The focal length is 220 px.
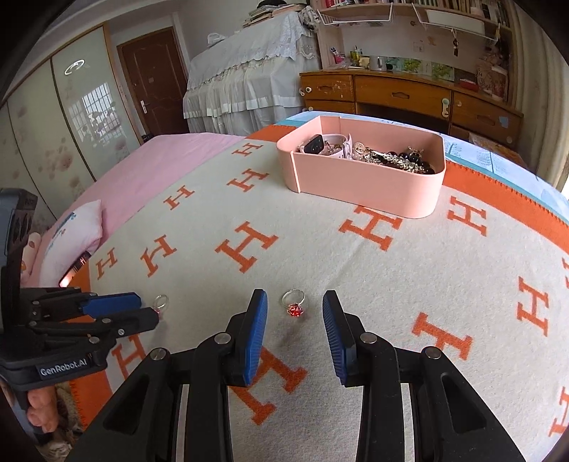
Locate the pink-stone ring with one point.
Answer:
(161, 304)

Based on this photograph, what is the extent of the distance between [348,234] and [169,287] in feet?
0.546

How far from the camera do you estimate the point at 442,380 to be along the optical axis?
0.167 ft

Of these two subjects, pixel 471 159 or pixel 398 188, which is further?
pixel 471 159

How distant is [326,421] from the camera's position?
88mm

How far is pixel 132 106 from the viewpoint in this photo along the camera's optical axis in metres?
1.923

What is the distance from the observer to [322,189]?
0.212 metres

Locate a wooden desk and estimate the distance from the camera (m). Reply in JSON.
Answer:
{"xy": [402, 94], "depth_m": 0.741}

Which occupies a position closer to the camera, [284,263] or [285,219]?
[284,263]

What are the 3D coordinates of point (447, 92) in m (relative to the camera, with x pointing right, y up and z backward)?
(0.652, 0.645, -0.580)

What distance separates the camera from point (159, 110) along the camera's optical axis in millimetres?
2284

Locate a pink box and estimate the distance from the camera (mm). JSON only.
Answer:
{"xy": [356, 192], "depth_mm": 192}

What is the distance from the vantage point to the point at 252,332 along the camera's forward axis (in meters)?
0.082

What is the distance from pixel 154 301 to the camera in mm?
163

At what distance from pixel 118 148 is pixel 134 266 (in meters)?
2.606

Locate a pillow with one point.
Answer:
(76, 235)

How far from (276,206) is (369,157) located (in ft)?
0.370

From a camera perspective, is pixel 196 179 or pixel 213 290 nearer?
pixel 213 290

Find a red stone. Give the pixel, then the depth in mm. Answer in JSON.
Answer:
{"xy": [294, 306], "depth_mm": 136}

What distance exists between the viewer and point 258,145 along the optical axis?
0.357 metres

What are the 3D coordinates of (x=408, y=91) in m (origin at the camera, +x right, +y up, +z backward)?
(0.518, 0.690, -0.710)

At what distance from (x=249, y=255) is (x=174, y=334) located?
91 mm
